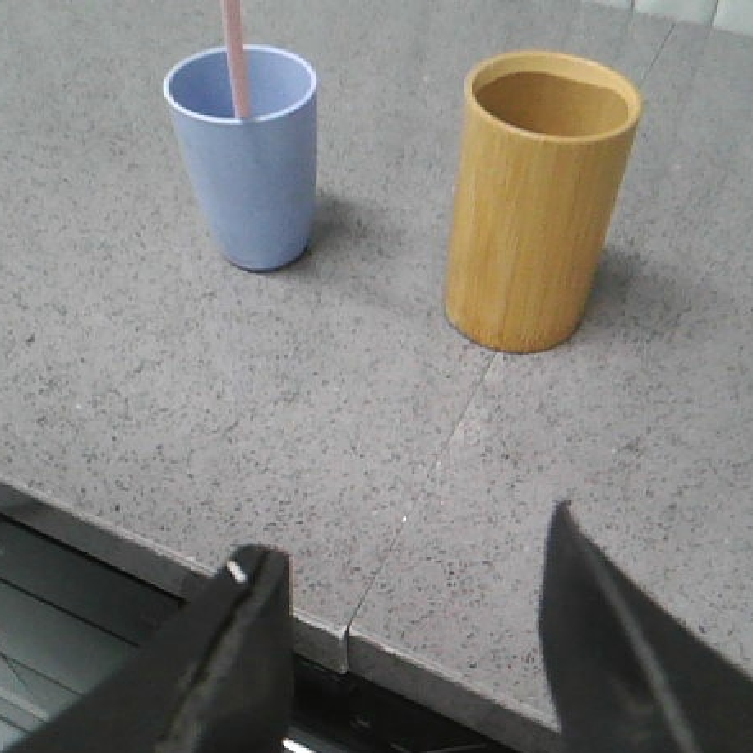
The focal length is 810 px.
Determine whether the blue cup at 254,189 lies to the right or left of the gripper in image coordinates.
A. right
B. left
B
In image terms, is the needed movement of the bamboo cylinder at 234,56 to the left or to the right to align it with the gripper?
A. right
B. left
A
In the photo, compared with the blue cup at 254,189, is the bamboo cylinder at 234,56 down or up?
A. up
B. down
A
